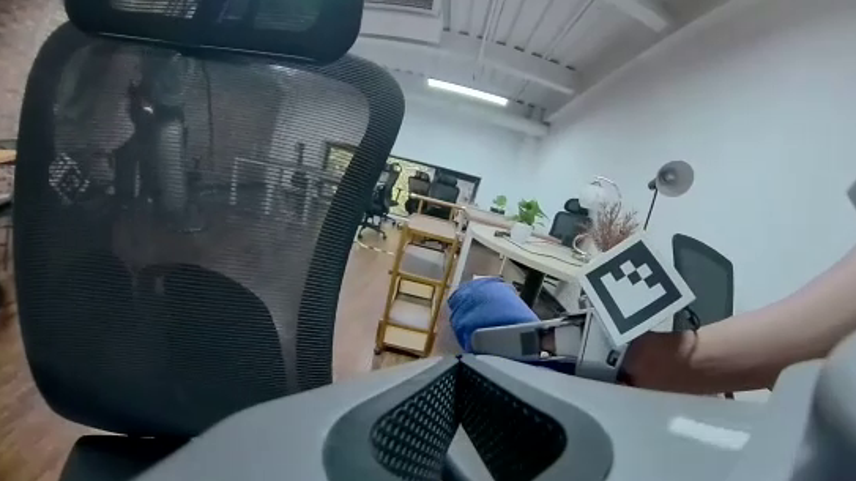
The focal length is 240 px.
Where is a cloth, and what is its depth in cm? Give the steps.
Pixel: (491, 308)
Edges: (449, 326), (516, 293)
Size in pixels = √((516 − 449)² + (326 − 293)²) = 75 px
True size ≈ 8.2 cm
Distance from the camera = focal length × true size ÷ size in pixels = 240 × 8.2 ÷ 75 = 26.2 cm
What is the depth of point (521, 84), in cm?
354.1
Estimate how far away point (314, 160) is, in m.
0.230
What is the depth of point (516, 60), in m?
2.681
